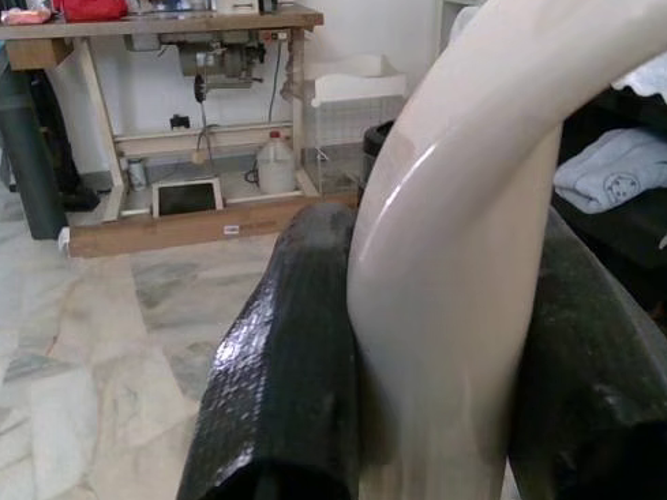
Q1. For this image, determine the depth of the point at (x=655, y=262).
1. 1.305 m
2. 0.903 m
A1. 2

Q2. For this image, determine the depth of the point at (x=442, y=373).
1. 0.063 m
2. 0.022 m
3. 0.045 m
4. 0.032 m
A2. 1

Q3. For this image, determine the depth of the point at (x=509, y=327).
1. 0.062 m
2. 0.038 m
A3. 1

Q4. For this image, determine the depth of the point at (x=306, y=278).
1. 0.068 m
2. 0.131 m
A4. 1

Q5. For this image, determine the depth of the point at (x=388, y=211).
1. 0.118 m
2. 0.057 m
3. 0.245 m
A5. 2

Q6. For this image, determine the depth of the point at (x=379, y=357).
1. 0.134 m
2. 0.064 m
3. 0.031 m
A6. 2

